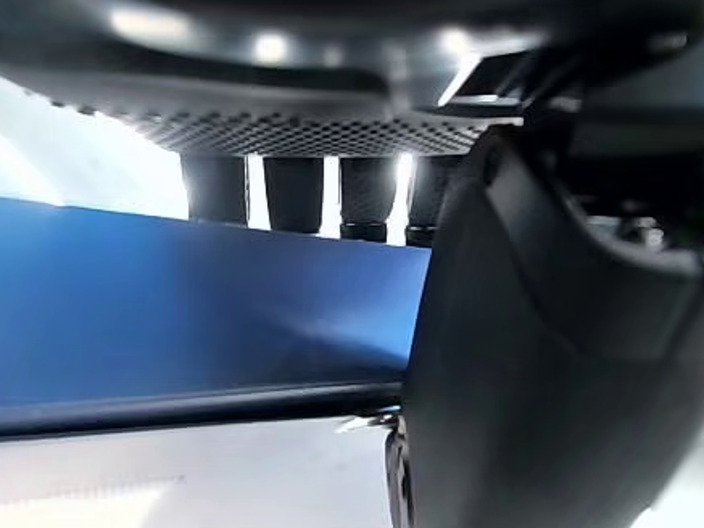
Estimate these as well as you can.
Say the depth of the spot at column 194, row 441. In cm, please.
8
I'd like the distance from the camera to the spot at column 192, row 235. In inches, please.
4
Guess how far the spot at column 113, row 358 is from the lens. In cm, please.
7
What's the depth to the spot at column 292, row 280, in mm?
92
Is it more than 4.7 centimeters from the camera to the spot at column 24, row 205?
yes
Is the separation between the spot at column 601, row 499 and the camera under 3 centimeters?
no
